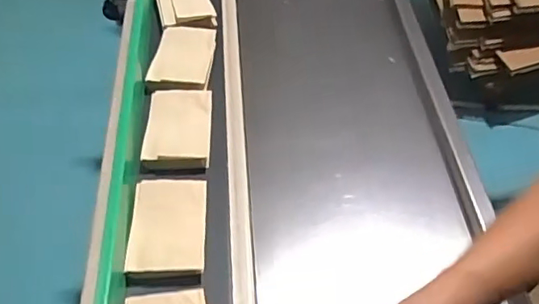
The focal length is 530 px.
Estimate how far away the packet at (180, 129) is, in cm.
61.9
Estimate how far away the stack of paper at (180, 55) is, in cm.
69.4
